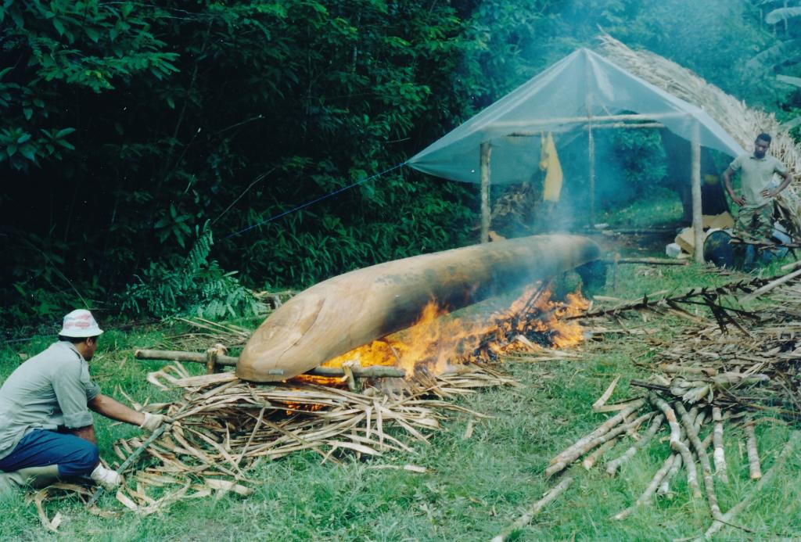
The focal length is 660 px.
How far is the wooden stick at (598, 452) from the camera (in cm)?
416.8
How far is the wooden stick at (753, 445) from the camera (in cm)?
392.8
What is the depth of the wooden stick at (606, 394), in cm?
504.3
